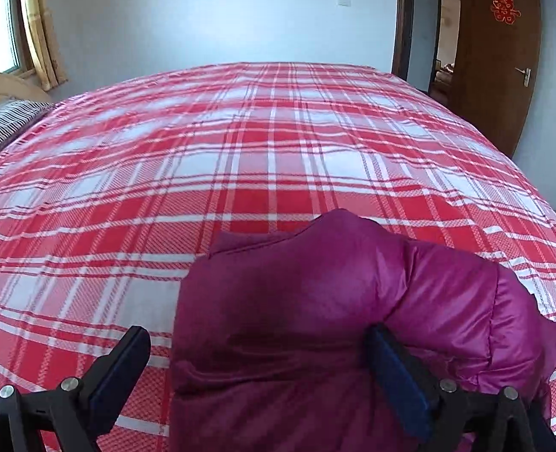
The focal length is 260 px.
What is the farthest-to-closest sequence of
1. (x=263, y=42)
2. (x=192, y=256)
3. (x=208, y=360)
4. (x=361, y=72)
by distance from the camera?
(x=263, y=42), (x=361, y=72), (x=192, y=256), (x=208, y=360)

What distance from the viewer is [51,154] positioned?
34.6 cm

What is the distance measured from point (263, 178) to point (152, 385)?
0.190 metres

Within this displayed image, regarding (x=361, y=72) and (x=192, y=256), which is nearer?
(x=192, y=256)

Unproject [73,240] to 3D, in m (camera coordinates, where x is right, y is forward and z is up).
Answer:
(-0.183, 0.183, -0.008)

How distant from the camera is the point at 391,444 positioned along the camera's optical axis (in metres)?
0.070

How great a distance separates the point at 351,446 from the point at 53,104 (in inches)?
57.09

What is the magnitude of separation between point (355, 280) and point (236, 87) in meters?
0.543

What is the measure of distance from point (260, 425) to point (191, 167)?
0.240 metres

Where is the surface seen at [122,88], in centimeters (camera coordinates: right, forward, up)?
(-56.0, 75.0, 53.4)

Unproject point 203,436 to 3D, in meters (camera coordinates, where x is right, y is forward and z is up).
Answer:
(-0.028, 0.075, -0.082)

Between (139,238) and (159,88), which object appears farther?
(159,88)

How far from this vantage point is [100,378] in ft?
0.199

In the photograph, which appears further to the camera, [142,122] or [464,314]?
[142,122]

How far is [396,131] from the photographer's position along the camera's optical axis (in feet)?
1.112

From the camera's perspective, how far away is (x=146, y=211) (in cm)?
20.8

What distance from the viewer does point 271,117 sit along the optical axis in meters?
0.353

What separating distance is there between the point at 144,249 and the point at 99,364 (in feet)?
0.390

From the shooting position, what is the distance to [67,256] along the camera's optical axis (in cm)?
16.8

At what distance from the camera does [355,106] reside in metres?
0.418

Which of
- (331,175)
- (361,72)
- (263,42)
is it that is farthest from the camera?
(263,42)

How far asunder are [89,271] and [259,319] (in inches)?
5.67

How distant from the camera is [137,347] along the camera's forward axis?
89 millimetres
